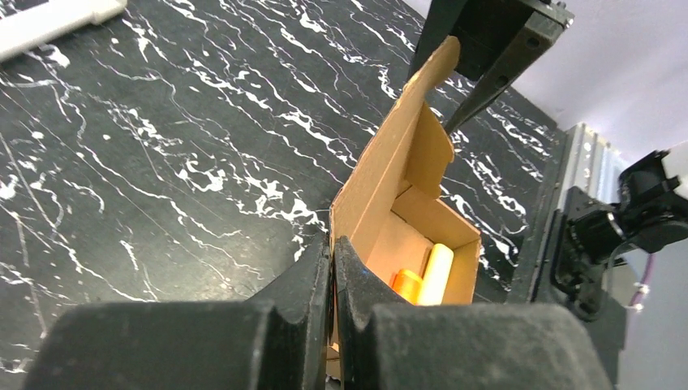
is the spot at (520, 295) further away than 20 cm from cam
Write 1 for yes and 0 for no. 1
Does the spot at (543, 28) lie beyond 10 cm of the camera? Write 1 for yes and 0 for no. 1
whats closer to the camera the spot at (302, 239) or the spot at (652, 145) spot at (302, 239)
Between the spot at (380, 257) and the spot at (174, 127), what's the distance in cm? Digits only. 23.8
